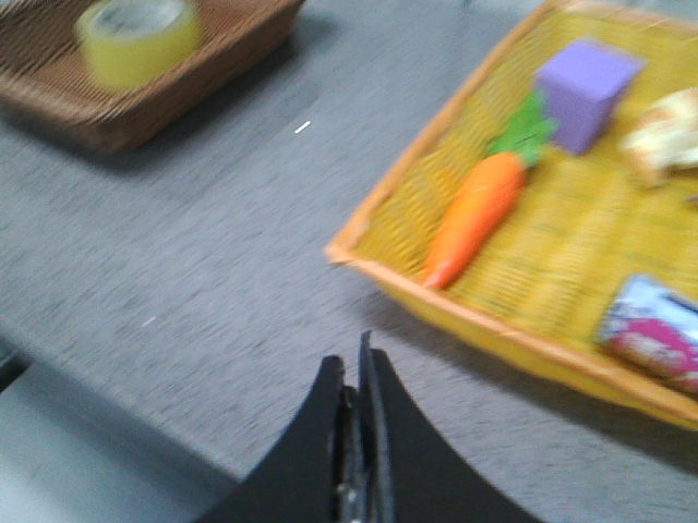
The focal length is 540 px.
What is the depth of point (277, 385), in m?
0.327
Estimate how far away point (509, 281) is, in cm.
37.5
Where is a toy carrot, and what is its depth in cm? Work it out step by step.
Position in the image: (488, 195)
Endpoints: (467, 179), (511, 209)
Size in pixels = sqrt((511 - 467)^2 + (209 - 179)^2) = 53 px
Actual size ≈ 4.0 cm
Depth = focal length * actual size / size in pixels = 540 * 4.0 / 53 = 40.8 cm
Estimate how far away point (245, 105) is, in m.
0.546
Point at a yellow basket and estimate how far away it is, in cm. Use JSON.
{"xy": [537, 291], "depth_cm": 36.9}
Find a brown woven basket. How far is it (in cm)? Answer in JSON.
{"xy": [33, 22], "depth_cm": 56.0}
